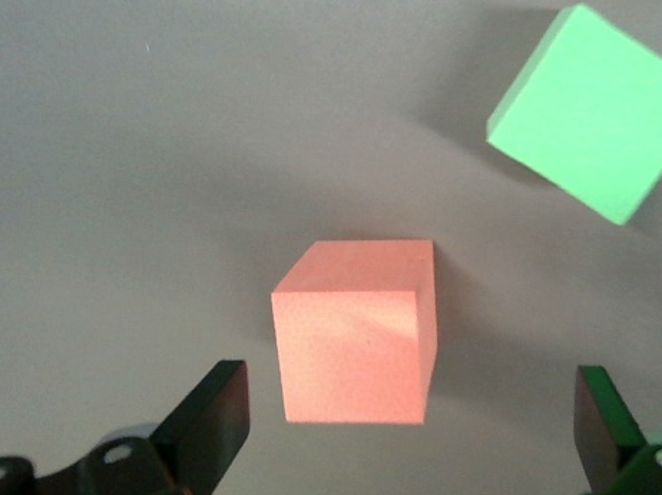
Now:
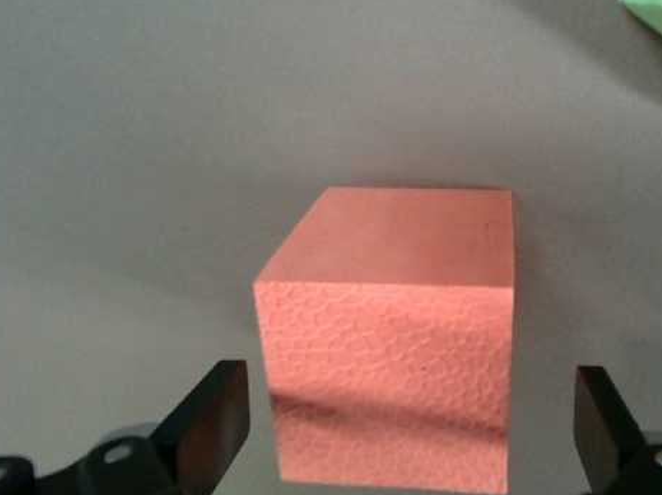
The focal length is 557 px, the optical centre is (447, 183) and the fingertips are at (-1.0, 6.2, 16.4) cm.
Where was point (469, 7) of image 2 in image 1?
[399, 127]
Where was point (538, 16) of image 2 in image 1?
[441, 132]
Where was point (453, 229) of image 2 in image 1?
[390, 262]
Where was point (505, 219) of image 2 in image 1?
[424, 257]
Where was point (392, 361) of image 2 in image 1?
[351, 338]
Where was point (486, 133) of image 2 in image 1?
[414, 204]
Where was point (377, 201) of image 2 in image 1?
[345, 247]
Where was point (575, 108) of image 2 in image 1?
[467, 187]
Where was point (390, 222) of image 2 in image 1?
[352, 259]
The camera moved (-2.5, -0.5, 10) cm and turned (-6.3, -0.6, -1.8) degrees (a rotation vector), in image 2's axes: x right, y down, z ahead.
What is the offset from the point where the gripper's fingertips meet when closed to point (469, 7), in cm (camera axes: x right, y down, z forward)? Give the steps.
Match in image 1: (399, 127)
Lens distortion: small
Corrected for the turn = (399, 127) rotated by (6.3, 0.6, 1.8) degrees = (407, 63)
Disparity in x = 407 − 469 = -62 px
Pixels from centre = 407 − 447 = -40 px
Depth = (focal length × move right − pixels from centre × move ahead) / disparity = (557 × (-2.5) − (-40) × 10) / (-62) = (-1392.5 − (-400)) / (-62) = -992.5 / (-62) = 16.0 cm
Right of the camera = (x − centre x) × depth / focal length = (469 − 447) × 16.0 / 557 = 0.6 cm
Down from the camera = (y − centre y) × depth / focal length = (7 − 183) × 16.0 / 557 = -5.1 cm
From the fingertips = (right, down, depth) − fingertips = (0.6, -5.1, 16.0) − (-1.0, 6.2, 16.4) = (1.6, -11.3, -0.4) cm
Is that point where the fingertips would close? no
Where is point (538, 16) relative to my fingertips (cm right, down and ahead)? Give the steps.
Match in image 1: (441, 132)
Lens distortion: small
Corrected for the turn = (441, 132) rotated by (6.3, 0.6, 1.8) degrees = (449, 69)
Disparity in x = 449 − 538 = -89 px
Pixels from centre = 449 − 447 = 2 px
Depth = (focal length × move right − pixels from centre × move ahead) / disparity = (557 × (-2.5) − 2 × 10) / (-89) = (-1392.5 − 20) / (-89) = -1412.5 / (-89) = 15.9 cm
Right of the camera = (x − centre x) × depth / focal length = (538 − 447) × 15.9 / 557 = 2.6 cm
Down from the camera = (y − centre y) × depth / focal length = (16 − 183) × 15.9 / 557 = -4.8 cm
From the fingertips = (right, down, depth) − fingertips = (2.6, -4.8, 15.9) − (-1.0, 6.2, 16.4) = (3.6, -11.0, -0.5) cm
Is that point where the fingertips would close? no
